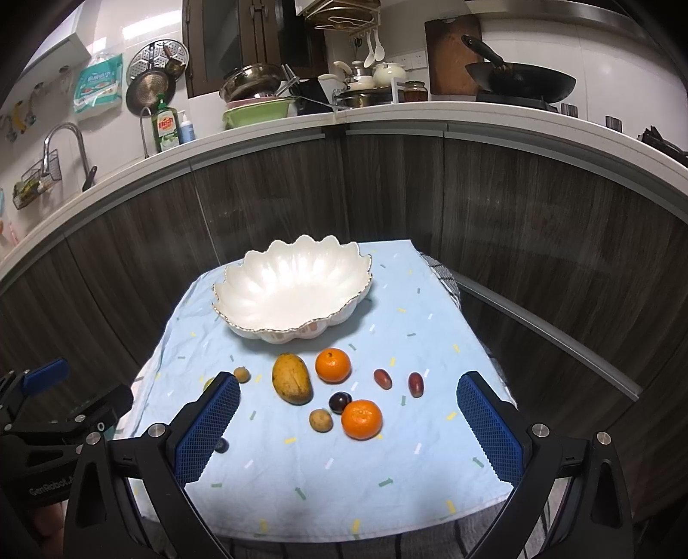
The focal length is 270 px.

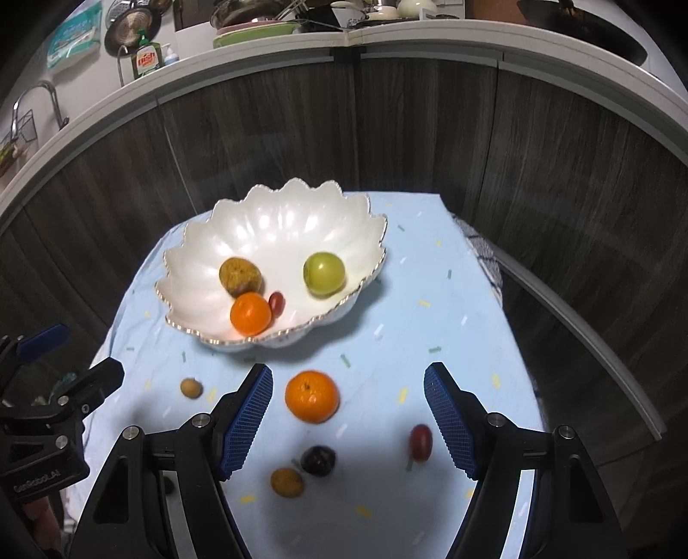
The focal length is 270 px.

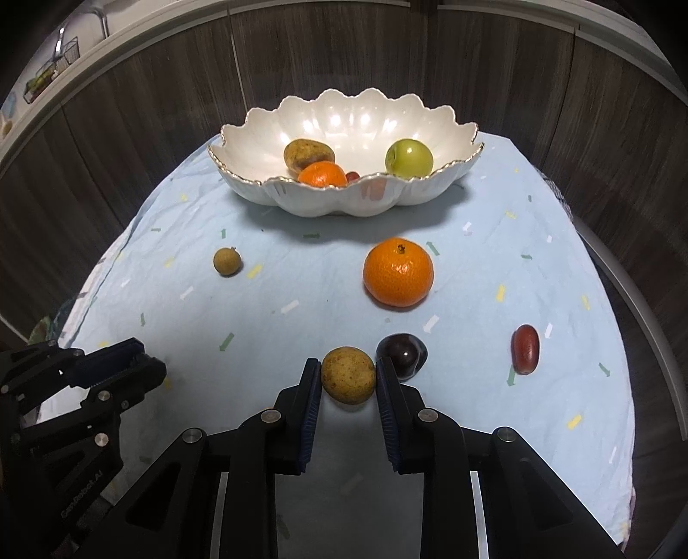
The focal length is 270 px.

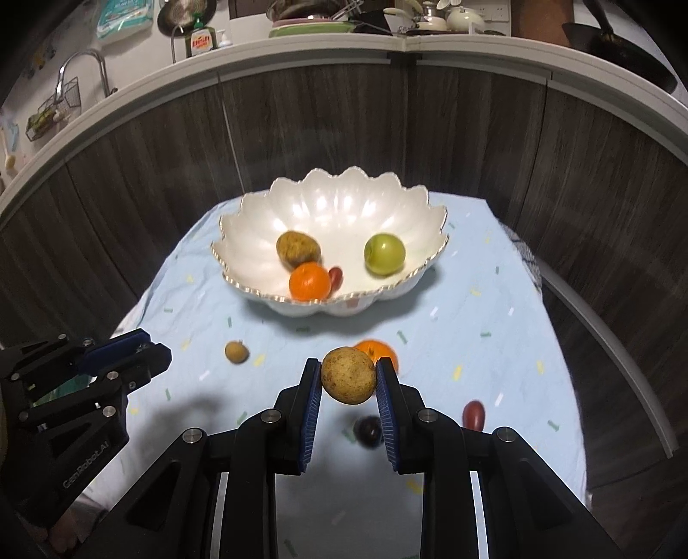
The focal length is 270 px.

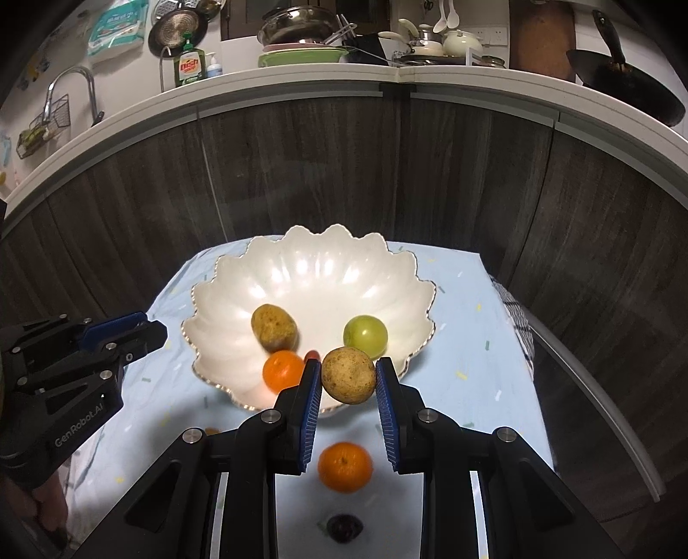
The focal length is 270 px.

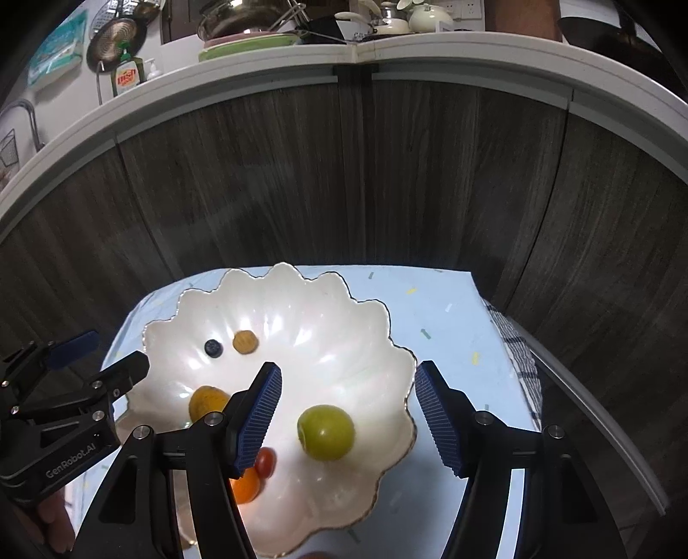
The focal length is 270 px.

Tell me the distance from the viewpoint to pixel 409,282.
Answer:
about 35.3 cm
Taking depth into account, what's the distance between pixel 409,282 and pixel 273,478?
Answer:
about 28.7 cm
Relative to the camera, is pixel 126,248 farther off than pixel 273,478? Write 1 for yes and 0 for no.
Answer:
1
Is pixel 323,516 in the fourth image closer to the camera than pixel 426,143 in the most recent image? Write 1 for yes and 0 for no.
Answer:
1
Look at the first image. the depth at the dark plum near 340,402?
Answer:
about 28.6 cm
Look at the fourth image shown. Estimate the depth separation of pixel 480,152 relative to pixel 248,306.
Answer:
about 12.5 cm
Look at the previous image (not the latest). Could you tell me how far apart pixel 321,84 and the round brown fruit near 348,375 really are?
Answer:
about 55.1 cm
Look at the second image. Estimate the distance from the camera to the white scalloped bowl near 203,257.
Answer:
about 33.6 cm
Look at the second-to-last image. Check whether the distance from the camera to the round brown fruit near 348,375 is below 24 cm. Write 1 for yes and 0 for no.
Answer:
1
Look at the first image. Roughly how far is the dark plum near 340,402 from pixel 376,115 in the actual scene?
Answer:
about 61.3 cm
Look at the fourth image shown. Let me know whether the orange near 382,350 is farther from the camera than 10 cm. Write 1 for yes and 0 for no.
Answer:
1
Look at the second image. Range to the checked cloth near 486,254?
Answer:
about 34.3 cm
